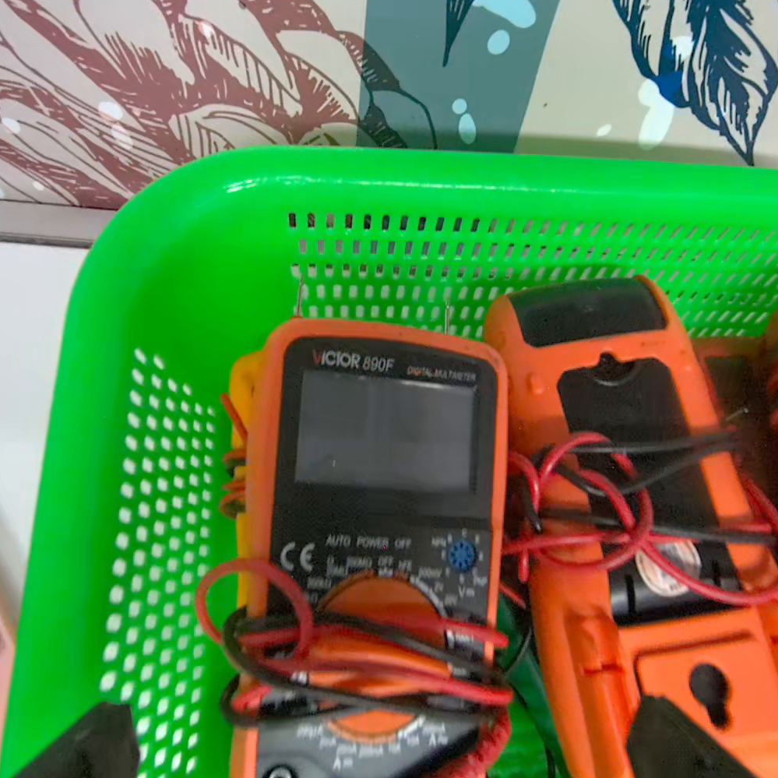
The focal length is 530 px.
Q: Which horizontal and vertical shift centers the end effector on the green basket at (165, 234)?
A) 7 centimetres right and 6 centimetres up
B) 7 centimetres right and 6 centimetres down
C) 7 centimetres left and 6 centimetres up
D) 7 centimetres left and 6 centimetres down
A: C
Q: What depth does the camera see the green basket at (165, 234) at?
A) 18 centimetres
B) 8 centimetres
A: A
